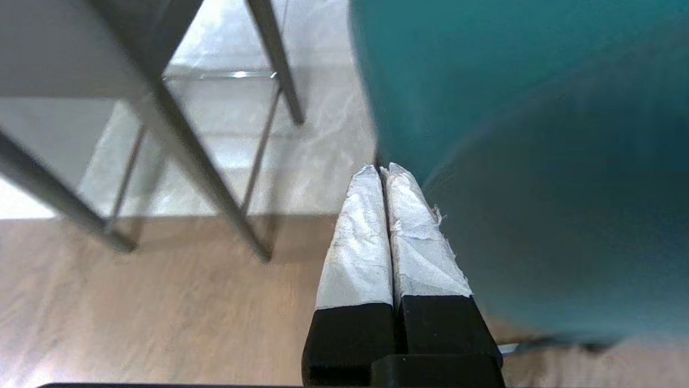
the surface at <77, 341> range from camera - 83.8 cm
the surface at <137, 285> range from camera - 89.4 cm
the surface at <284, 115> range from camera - 113.0 cm
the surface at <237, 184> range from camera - 101.6 cm
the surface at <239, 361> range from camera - 79.4 cm
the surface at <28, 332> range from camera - 85.7 cm
